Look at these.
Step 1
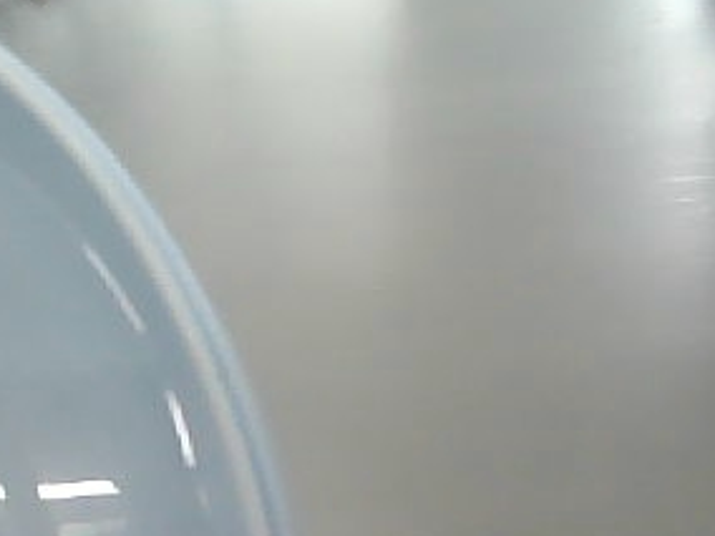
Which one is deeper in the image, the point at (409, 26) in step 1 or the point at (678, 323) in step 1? Looking at the point at (678, 323) in step 1 and the point at (409, 26) in step 1, the one further back is the point at (409, 26) in step 1.
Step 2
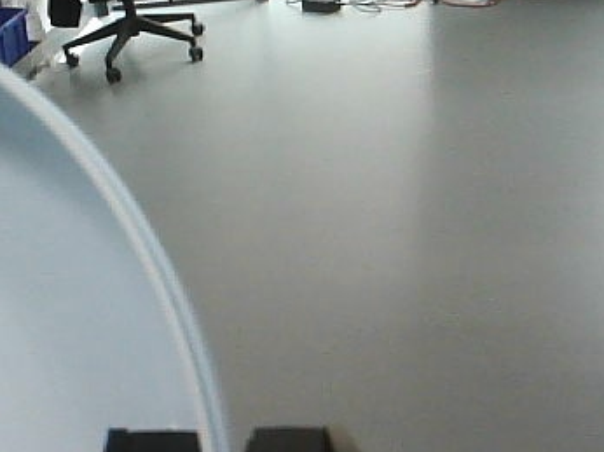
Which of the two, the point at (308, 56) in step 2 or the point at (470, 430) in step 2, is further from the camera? Between the point at (308, 56) in step 2 and the point at (470, 430) in step 2, the one lying at greater depth is the point at (308, 56) in step 2.
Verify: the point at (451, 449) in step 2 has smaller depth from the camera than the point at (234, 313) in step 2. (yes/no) yes
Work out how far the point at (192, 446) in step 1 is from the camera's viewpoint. The point at (192, 446) in step 1 sits 0.15m from the camera.
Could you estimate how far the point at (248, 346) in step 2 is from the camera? In camera coordinates, the point at (248, 346) in step 2 has a depth of 1.81m.
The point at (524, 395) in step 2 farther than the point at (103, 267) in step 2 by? Seen from the camera, the point at (524, 395) in step 2 lies further off than the point at (103, 267) in step 2 by about 1.42m.
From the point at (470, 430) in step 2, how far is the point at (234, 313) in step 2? Between the point at (470, 430) in step 2 and the point at (234, 313) in step 2, the distance is 0.62m.
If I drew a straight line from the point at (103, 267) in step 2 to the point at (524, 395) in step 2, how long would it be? Taking depth into account, the point at (103, 267) in step 2 and the point at (524, 395) in step 2 are 1.52m apart.
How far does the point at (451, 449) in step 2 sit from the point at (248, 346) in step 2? The direct distance between the point at (248, 346) in step 2 and the point at (451, 449) in step 2 works out to 0.50m.
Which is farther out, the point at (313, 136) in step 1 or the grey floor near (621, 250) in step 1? Comparing the point at (313, 136) in step 1 with the grey floor near (621, 250) in step 1, the object at greater depth is the point at (313, 136) in step 1.
